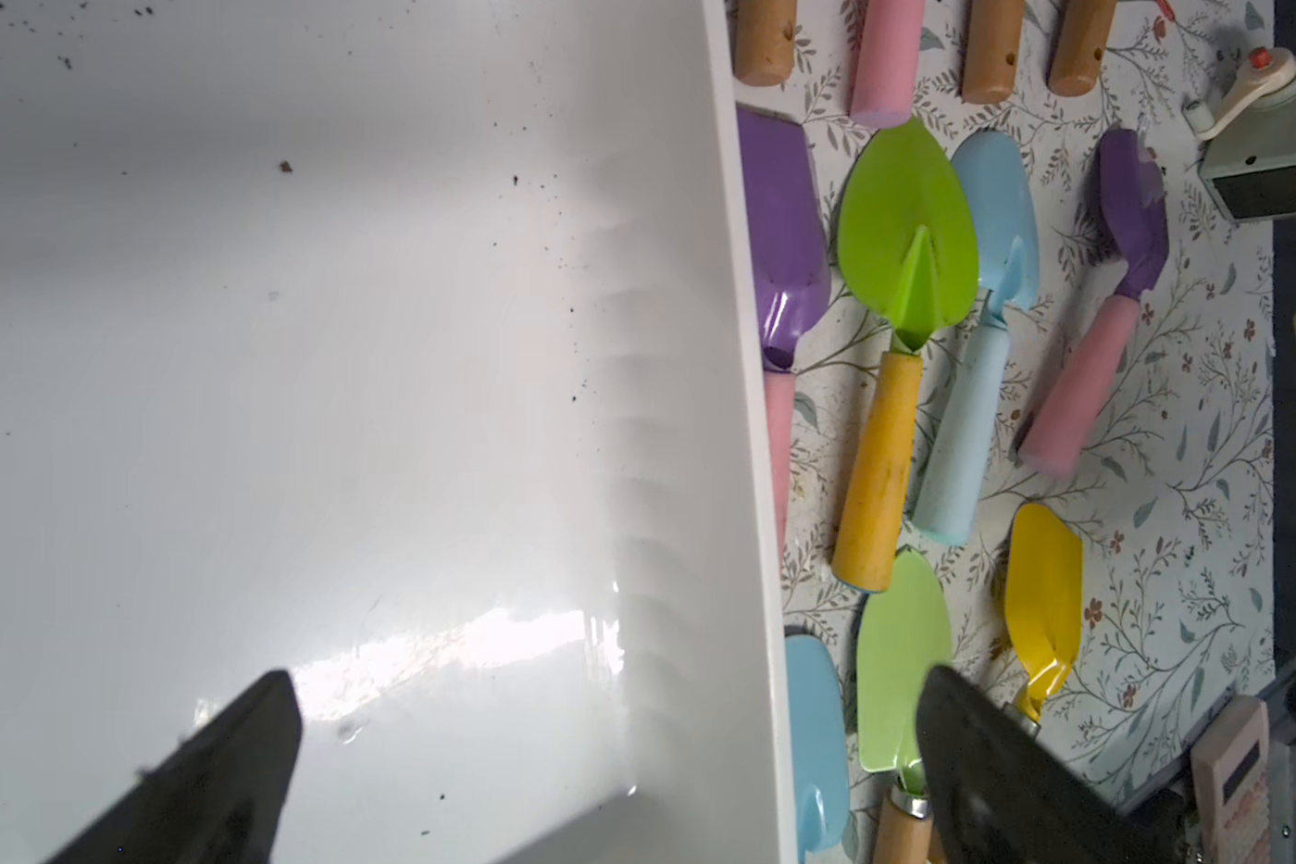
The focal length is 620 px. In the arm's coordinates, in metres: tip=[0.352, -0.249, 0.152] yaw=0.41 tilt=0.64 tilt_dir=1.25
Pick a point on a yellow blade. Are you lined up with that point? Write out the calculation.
Yellow blade: at (1046, 546)
Where the gripper would land if lowered straight down: (437, 506)
Error right in the picture: about 0.333 m
Error up in the picture: about -0.059 m
Picture right, in the arm's axes = (cos(yaw), sin(yaw)) = (cos(0.41), sin(0.41)) = (0.917, 0.399)
Picture up, in the arm's axes = (-sin(yaw), cos(yaw)) = (-0.399, 0.917)
Move = error right * picture right + error up * picture up = 0.333 * (0.917, 0.399) + (-0.059) * (-0.399, 0.917) = (0.329, 0.079) m
Goal = tip + move = (0.352, -0.249) + (0.329, 0.079) = (0.681, -0.170) m
Length of the move = sqrt(0.329^2 + 0.079^2) = 0.338 m
Lined up (within 0.02 m)? 0.338 >= 0.02, so no
